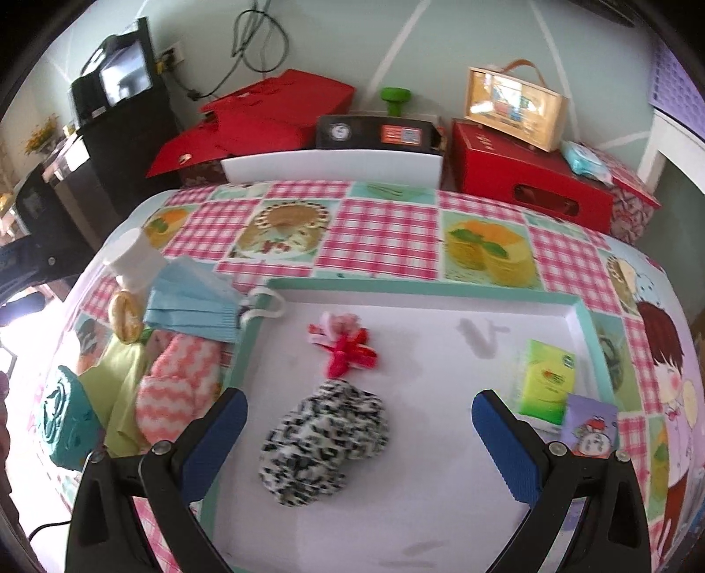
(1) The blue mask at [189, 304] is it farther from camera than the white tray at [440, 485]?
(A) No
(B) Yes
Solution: B
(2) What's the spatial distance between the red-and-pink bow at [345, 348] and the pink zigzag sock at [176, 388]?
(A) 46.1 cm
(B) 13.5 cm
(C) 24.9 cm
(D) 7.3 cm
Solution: B
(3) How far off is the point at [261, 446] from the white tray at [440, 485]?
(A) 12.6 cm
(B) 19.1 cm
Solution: A
